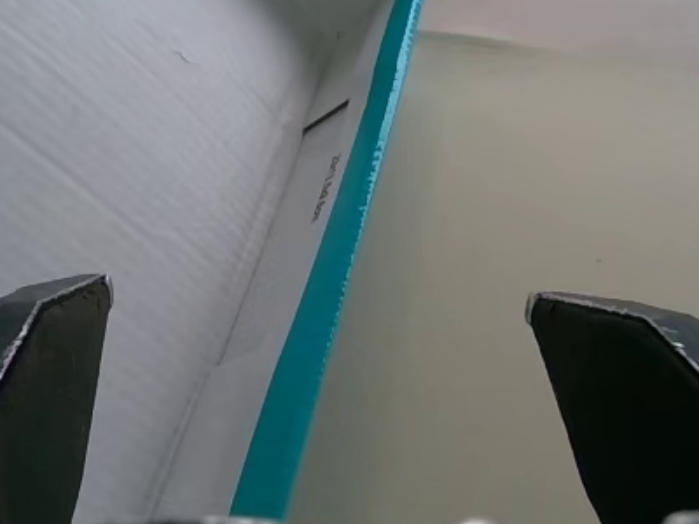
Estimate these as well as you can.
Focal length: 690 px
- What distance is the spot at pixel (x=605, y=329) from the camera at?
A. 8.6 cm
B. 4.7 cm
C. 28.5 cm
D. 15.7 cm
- A
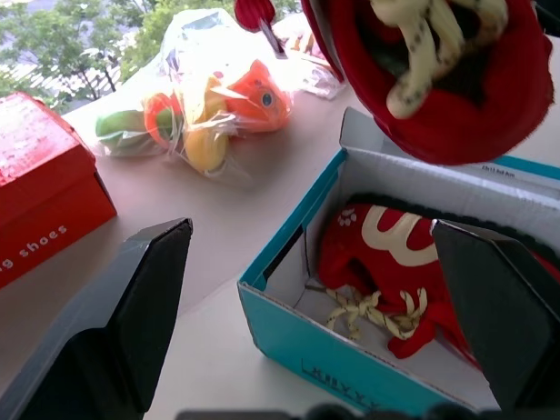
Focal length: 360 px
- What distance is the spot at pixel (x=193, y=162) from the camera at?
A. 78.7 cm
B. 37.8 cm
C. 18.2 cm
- B
